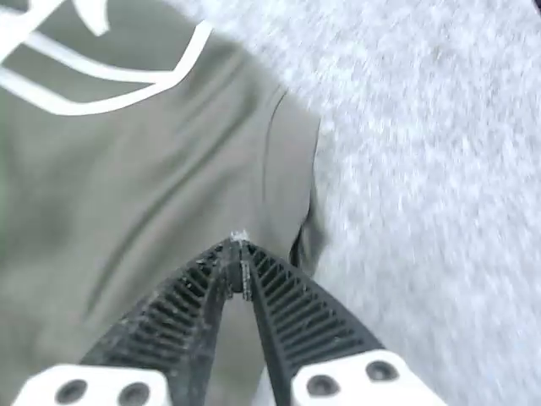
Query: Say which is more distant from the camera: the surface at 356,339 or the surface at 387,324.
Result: surface at 387,324
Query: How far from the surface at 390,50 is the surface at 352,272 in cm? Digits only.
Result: 13.4
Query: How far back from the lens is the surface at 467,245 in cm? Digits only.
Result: 23.4
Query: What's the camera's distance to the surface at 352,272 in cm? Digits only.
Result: 21.8
